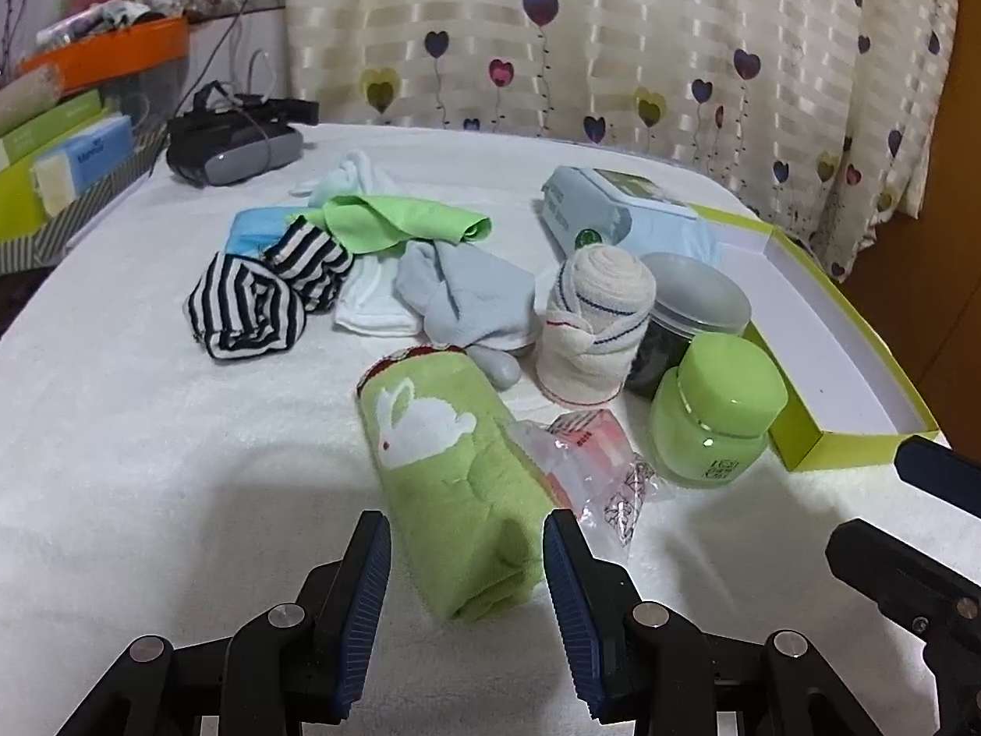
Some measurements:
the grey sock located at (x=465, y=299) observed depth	22.3 centimetres
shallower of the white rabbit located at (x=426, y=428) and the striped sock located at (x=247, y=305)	the white rabbit
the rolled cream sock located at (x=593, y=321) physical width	4.5 centimetres
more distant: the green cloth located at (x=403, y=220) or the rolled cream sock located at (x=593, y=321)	the green cloth
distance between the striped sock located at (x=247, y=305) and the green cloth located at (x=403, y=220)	9.4 centimetres
